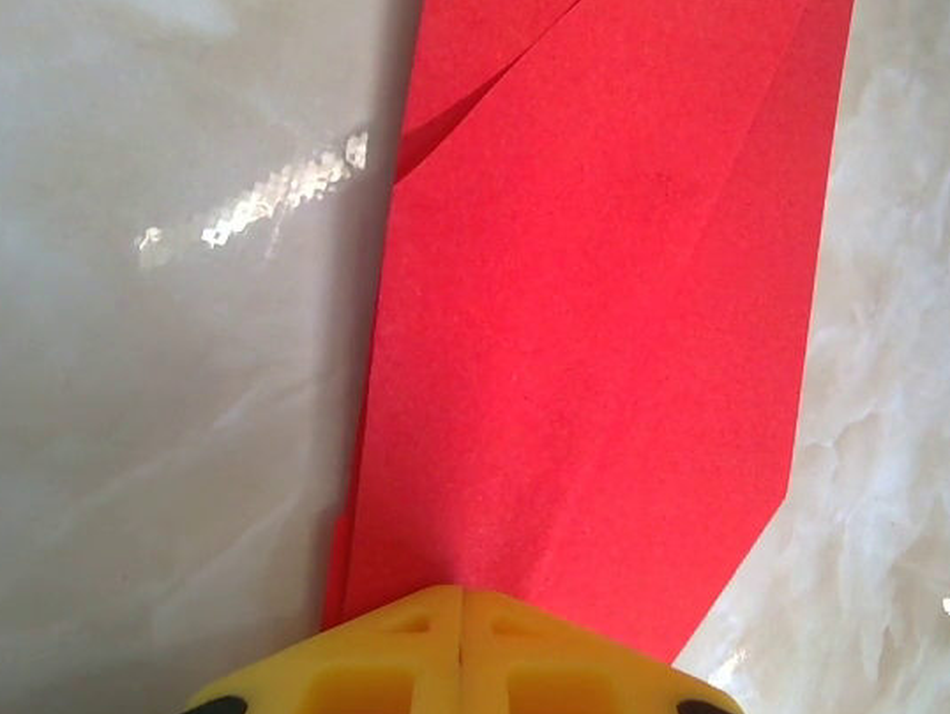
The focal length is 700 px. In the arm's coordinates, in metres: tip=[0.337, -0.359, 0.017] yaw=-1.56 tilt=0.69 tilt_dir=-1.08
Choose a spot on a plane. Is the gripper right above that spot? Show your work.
Plane: at (610, 296)
Going straight down, the gripper lands at: (454, 619)
Offset right in the picture ≈ 0.024 m
Offset up in the picture ≈ 0.044 m
Picture right, in the arm's axes = (cos(yaw), sin(yaw)) = (cos(-1.56), sin(-1.56)) = (0.011, -1.000)
Picture up, in the arm's axes = (-sin(yaw), cos(yaw)) = (1.000, 0.011)
Move = offset right · picture right + offset up · picture up = 0.024 · (0.011, -1.000) + 0.044 · (1.000, 0.011) = (0.044, -0.024) m
Goal = tip + move = (0.337, -0.359) + (0.044, -0.024) = (0.381, -0.383) m
Length of the move = √(0.044² + (-0.024)²) = 0.050 m
Lined up (within 0.02 m)? 0.050 ≥ 0.02, so no
